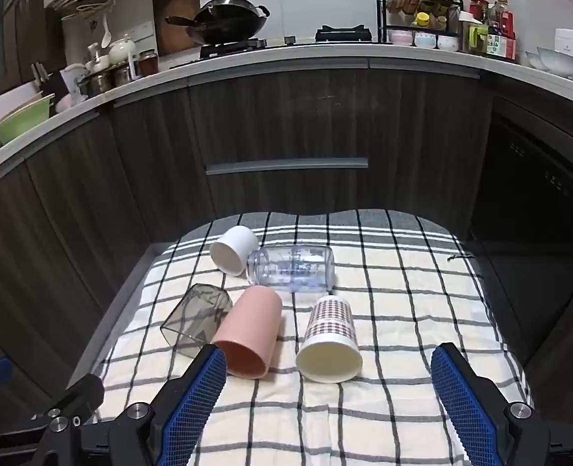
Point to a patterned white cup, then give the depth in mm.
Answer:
(330, 347), 304 mm

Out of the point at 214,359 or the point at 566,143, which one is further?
the point at 566,143

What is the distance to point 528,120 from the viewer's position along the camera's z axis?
56.0 centimetres

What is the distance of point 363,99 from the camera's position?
2.924 ft

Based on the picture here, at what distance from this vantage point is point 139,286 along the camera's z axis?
128.4 cm

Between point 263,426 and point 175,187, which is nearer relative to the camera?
point 263,426

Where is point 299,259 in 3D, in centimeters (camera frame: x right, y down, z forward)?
(1.8, 3.8, 43.4)

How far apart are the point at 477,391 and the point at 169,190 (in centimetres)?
128.3

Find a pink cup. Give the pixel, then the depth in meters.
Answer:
[249,339], 0.324 meters

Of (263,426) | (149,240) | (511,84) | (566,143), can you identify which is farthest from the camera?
(149,240)

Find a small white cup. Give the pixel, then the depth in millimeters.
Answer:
(234, 250), 481 millimeters

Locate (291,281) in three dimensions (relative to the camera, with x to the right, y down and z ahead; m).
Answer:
(0.008, 0.070, 0.439)

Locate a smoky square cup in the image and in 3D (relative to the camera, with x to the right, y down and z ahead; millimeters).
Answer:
(196, 319), at (-124, 113, 392)

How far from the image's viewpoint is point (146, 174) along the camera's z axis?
1.178 m

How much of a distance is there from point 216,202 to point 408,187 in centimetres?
73.6

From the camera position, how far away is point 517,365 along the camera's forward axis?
0.915 ft

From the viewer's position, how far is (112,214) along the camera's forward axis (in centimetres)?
111.7

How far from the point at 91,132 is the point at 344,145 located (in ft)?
3.097

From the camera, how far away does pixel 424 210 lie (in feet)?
3.508

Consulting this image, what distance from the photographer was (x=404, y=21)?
1072mm

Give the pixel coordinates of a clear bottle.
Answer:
[291,266]

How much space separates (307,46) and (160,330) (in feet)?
2.749
